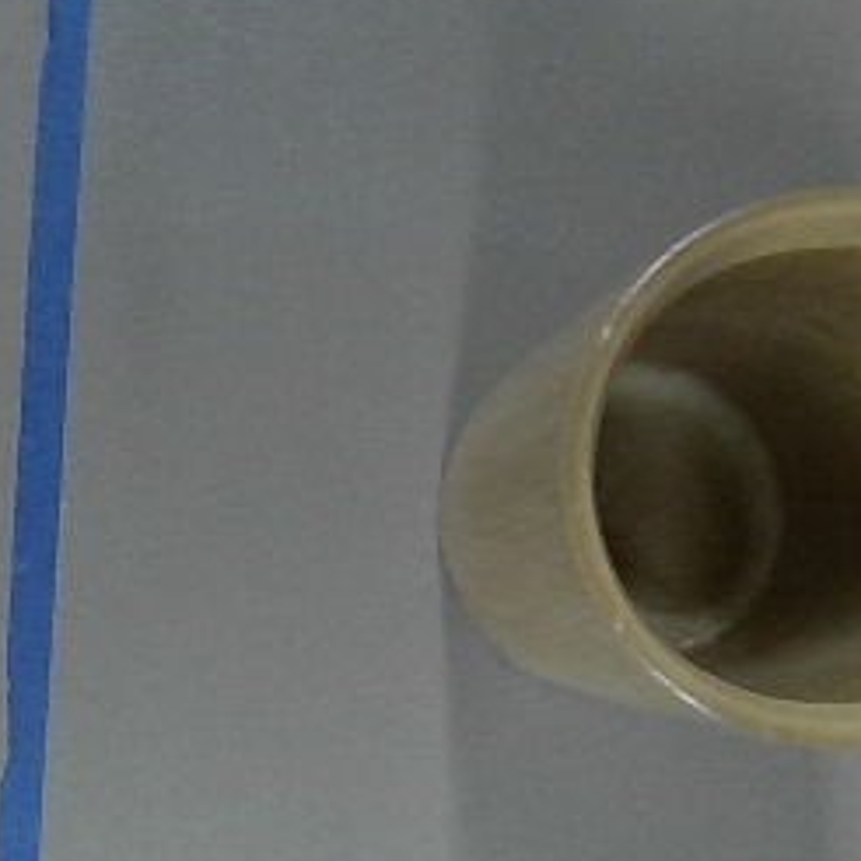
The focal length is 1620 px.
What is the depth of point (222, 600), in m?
0.36
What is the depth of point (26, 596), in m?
0.36
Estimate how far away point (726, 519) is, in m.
0.36
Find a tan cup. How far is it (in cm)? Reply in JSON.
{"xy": [799, 498], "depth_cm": 34.8}
